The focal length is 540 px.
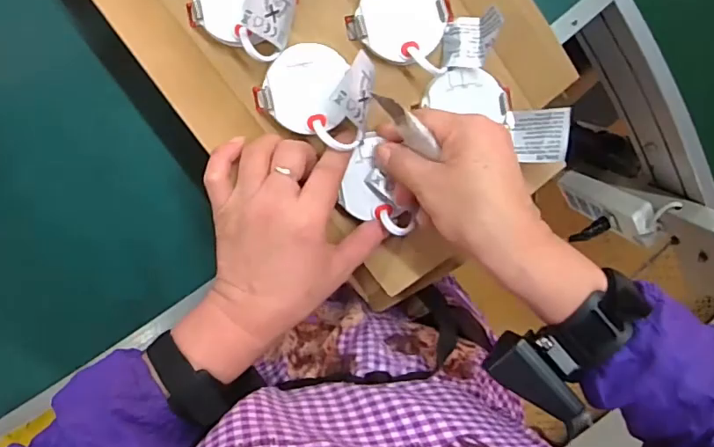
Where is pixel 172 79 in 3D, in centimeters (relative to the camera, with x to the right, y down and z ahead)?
(-12.2, -9.6, 33.6)

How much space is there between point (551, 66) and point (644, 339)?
0.210 meters

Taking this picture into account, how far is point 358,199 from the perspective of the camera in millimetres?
379

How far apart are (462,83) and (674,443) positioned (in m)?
0.283

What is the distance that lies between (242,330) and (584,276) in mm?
208

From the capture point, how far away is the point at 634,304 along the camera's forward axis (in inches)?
10.42

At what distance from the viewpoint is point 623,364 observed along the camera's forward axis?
0.277m

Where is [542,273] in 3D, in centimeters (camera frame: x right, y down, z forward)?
(10.4, 2.9, 28.7)

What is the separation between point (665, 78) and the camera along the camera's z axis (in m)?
0.489

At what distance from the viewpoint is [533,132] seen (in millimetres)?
369

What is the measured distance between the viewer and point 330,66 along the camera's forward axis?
1.166 ft

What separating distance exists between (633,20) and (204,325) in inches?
18.93

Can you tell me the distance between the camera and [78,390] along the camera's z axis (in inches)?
12.04

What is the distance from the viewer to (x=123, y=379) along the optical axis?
0.306 meters

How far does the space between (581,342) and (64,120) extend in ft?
1.460

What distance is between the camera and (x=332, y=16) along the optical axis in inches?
13.96

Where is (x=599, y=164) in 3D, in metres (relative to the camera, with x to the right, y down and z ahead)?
(0.397, -0.084, 0.807)
